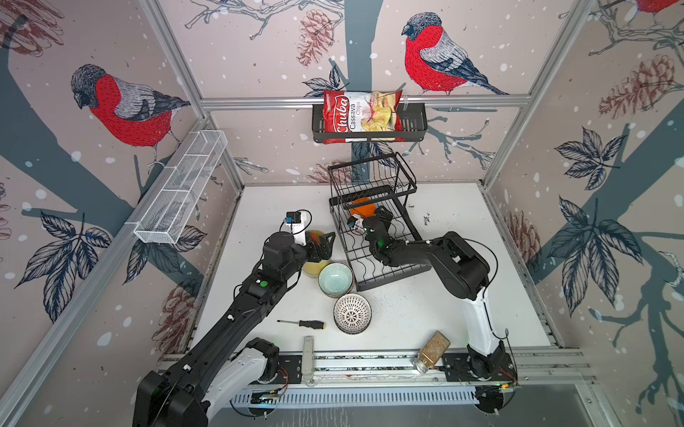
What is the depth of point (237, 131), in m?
1.05
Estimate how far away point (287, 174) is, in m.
1.24
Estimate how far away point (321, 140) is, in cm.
93.4
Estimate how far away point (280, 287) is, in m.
0.58
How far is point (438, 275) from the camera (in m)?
0.59
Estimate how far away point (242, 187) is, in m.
1.26
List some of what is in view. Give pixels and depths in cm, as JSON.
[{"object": "white red patterned bowl", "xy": [350, 310], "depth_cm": 81.7}]
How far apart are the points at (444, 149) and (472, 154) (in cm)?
13.3
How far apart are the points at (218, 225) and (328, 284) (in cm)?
59.9
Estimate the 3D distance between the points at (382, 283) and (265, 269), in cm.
44.8
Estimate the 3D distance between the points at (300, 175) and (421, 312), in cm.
79.1
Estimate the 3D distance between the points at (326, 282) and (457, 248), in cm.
45.7
